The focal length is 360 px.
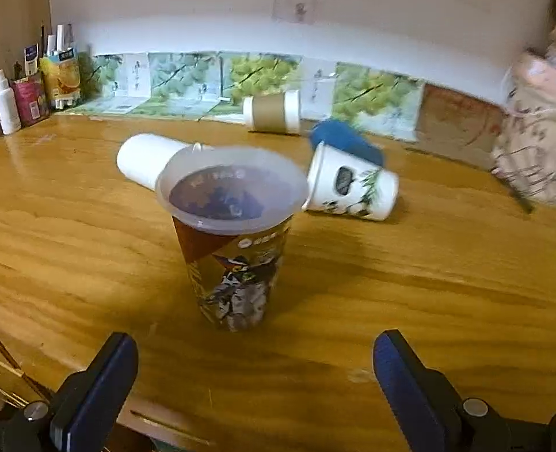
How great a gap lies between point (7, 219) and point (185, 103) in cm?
40.1

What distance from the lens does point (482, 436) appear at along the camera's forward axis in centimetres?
6.0

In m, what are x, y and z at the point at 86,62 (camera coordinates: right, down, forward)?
(-0.412, -0.363, 0.636)

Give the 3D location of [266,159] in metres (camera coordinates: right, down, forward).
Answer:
(-0.007, -0.044, 0.234)

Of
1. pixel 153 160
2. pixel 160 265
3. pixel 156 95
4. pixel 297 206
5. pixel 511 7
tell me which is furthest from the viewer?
pixel 156 95

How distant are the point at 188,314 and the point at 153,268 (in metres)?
0.061

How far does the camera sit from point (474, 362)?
237 millimetres

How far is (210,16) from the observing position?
0.547 metres

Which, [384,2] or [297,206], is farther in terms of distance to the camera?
[384,2]

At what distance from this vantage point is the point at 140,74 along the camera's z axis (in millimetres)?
637

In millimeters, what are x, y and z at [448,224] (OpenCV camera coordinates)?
(197, -3, 380)

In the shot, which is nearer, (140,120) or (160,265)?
(160,265)

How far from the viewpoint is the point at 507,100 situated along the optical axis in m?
0.485

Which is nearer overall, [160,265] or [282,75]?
[160,265]

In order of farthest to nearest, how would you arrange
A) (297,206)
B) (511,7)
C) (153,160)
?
(511,7)
(153,160)
(297,206)

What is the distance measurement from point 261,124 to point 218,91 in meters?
0.182

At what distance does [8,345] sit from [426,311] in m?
0.366

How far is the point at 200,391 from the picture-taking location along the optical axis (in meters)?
0.211

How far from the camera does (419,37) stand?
19.50 inches

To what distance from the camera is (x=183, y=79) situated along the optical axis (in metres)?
0.630

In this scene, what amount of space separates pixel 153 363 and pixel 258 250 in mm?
114

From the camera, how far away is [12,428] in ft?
0.179

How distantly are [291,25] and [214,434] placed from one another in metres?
0.584
